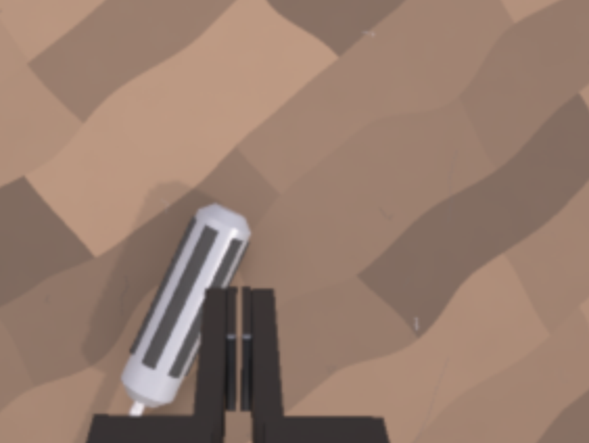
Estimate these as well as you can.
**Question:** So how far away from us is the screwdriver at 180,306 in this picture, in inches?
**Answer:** roughly 8.6 inches

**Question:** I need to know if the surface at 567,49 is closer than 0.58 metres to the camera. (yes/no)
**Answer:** yes

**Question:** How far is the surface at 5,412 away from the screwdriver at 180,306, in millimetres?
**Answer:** roughly 57 millimetres

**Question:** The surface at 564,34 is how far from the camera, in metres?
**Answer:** roughly 0.236 metres

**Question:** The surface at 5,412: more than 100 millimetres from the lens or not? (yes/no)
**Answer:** yes

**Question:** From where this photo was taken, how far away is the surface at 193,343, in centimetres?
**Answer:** roughly 22.0 centimetres

